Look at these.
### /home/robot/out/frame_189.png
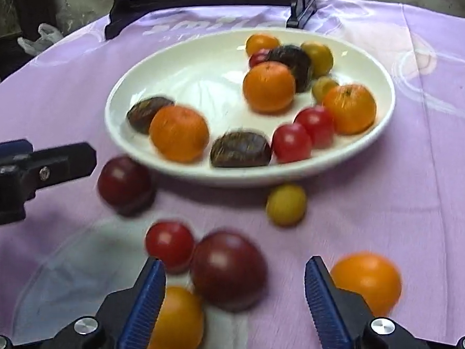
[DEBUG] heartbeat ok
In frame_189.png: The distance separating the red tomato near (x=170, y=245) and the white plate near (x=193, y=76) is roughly 22.4 cm.
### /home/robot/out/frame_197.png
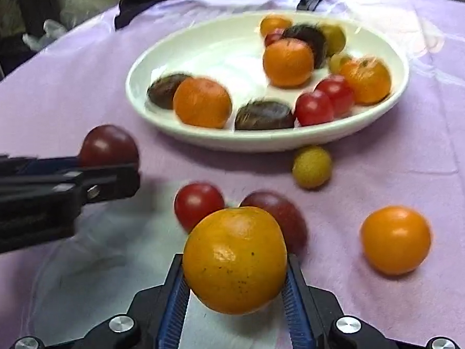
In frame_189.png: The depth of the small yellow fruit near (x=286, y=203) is 19.1 cm.
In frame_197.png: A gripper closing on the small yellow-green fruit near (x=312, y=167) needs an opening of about 2.6 cm.
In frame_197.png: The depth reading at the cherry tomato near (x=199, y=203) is 17.7 cm.
